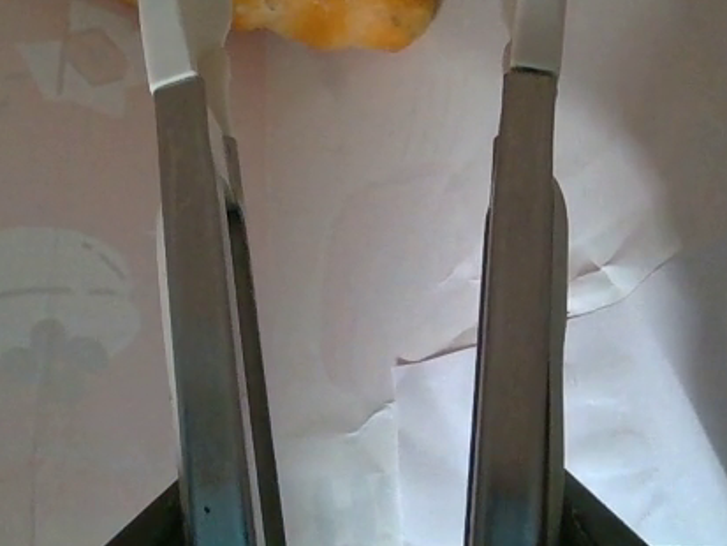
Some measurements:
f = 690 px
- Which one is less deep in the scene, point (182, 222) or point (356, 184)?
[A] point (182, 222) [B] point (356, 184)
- A
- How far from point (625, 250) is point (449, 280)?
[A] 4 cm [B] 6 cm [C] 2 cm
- B
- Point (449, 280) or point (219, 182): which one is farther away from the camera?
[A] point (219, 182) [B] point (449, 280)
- B
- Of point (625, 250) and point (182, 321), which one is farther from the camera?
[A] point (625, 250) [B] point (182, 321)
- A
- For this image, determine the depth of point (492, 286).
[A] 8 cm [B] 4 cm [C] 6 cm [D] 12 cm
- A
